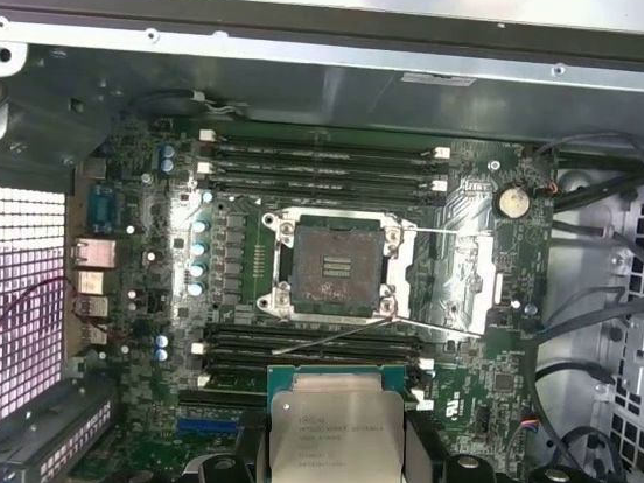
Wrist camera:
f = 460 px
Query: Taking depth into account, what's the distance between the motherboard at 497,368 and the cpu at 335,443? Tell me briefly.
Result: roughly 8.5 in
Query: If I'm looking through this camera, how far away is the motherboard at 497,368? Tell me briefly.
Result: Somewhere near 12.7 in.
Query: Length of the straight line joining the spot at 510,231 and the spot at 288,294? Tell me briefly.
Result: Around 6.2 in.
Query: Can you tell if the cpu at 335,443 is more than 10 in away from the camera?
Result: no
